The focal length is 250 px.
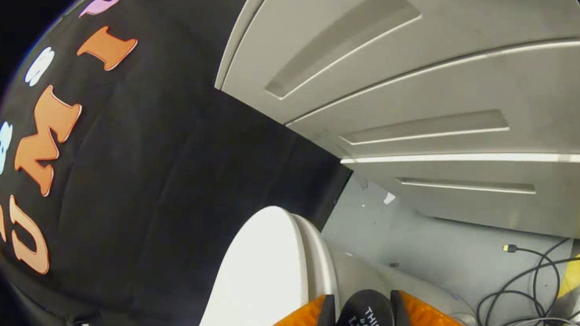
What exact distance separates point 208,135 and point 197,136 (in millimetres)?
48

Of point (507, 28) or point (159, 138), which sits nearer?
point (507, 28)

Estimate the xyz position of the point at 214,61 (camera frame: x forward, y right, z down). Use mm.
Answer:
(958, -353, -497)

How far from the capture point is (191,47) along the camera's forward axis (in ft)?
2.943

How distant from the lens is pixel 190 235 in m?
1.009

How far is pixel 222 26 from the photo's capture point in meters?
0.927

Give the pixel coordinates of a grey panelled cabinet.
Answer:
(461, 110)

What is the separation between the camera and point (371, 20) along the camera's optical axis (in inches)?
6.69

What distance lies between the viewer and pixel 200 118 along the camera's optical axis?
0.980m

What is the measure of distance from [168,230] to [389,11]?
1106mm

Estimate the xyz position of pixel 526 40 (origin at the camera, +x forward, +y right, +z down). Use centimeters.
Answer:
(9.1, 14.5, -10.9)

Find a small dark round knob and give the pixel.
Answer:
(367, 323)

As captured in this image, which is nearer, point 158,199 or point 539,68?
point 539,68

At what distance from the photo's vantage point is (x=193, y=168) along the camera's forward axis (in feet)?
3.262

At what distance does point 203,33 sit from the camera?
0.900m

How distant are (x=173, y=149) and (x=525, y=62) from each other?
41.71 inches

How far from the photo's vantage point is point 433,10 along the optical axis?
12.4cm

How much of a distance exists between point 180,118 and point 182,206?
0.406 m
